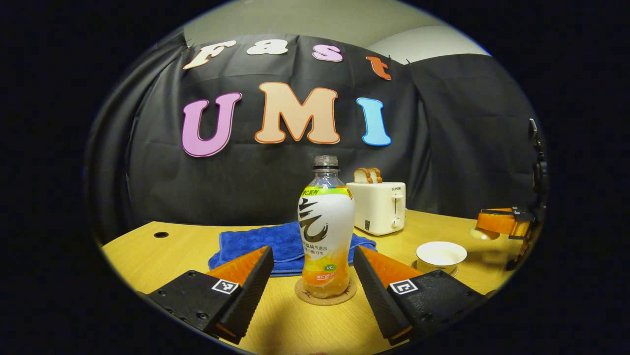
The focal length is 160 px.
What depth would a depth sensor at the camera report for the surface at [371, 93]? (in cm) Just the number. 76.2
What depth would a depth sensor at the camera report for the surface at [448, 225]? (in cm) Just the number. 40.2
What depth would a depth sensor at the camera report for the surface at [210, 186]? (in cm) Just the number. 55.3
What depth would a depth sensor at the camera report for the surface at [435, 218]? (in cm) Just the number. 50.9
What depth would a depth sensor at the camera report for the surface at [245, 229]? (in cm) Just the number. 46.5
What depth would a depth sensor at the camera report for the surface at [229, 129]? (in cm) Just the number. 56.2
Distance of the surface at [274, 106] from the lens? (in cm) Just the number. 58.5
